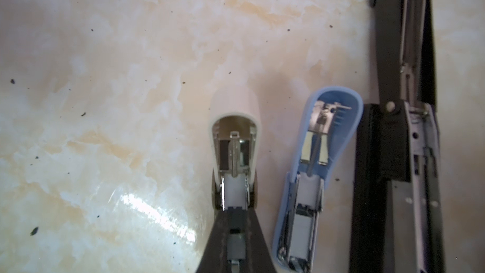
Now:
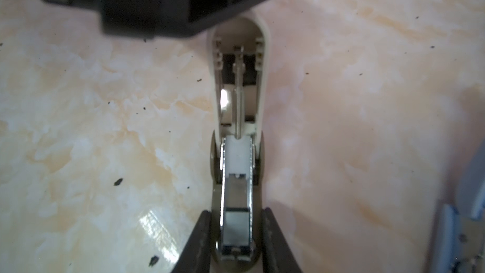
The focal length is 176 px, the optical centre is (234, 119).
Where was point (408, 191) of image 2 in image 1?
[267, 167]
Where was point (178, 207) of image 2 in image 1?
[93, 234]
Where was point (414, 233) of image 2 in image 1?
[270, 197]
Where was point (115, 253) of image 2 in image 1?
out of view
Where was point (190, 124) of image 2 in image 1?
[86, 161]
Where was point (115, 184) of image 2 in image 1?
[31, 234]
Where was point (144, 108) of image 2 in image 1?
[36, 157]
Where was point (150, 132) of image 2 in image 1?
[50, 179]
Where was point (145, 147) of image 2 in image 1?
[50, 194]
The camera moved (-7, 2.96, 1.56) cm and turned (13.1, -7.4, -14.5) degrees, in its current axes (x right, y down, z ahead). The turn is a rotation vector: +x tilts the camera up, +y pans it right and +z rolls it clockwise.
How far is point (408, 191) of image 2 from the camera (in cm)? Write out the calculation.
In image 1: (267, 167)
Lens distortion: small
Corrected for the turn = (267, 167) rotated by (-13.1, 7.4, 14.5) degrees = (275, 227)
Shift in x = 275 − 408 = -133 px
Pixels from centre = 275 − 234 = 41 px
Depth = (focal length × move right − pixels from centre × move ahead) ÷ shift = (176 × (-7) − 41 × 1.56) ÷ (-133) = (-1232 − 63.96) ÷ (-133) = -1295.96 ÷ (-133) = 9.7 cm
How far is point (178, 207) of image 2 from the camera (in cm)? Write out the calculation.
In image 1: (93, 234)
Lens distortion: small, but non-square pixels can throw off triangulation
Depth by eye ≈ 10.4 cm
